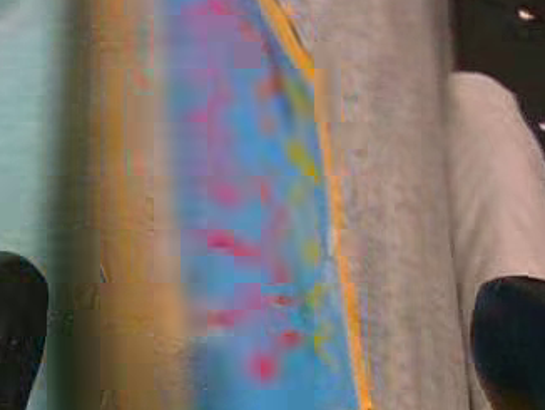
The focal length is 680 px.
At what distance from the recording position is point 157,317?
0.112 meters

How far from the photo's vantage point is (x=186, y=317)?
120mm

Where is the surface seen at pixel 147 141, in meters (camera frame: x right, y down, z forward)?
(-0.023, -0.012, 0.125)

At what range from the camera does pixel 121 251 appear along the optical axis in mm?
113

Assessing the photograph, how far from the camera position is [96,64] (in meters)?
0.124

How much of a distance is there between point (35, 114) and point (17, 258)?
31 millimetres

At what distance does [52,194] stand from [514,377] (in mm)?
75

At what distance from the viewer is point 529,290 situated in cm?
9.3

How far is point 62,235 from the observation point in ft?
0.358

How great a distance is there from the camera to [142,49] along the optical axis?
13.0 cm

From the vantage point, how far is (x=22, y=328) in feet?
0.284

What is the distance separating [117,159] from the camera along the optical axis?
4.73 inches

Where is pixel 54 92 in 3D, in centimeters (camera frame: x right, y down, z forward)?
(-3.8, -1.9, 11.7)

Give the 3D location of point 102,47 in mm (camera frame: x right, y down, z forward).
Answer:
(-32, -29, 126)
